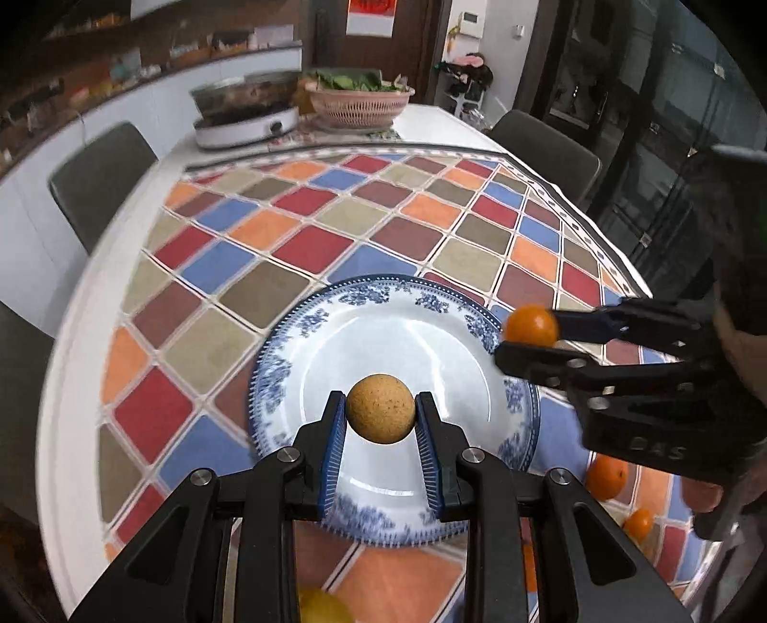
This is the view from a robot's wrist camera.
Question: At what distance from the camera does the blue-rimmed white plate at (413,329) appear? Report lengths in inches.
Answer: 9.7 inches

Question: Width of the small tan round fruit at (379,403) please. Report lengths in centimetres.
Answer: 2.6 centimetres

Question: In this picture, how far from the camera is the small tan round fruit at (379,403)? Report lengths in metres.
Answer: 0.105 metres

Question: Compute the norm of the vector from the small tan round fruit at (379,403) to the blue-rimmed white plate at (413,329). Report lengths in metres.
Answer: 0.145 metres

